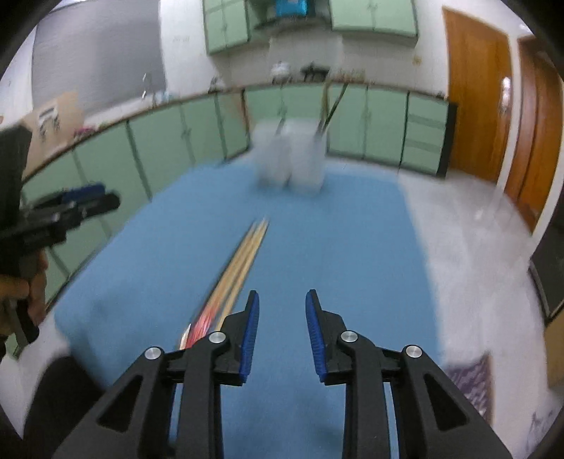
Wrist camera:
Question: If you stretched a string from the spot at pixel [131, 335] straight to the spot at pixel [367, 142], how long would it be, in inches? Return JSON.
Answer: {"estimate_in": 83.1}

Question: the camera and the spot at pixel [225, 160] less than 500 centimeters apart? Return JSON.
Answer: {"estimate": true}

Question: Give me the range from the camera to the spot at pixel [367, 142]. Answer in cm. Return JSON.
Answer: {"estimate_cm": 175.9}

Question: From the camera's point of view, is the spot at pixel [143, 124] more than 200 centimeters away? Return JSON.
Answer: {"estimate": false}

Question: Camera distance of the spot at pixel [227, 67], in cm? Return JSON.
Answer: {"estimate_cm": 219.4}

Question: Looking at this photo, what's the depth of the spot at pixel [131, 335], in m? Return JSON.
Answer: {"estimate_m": 0.200}

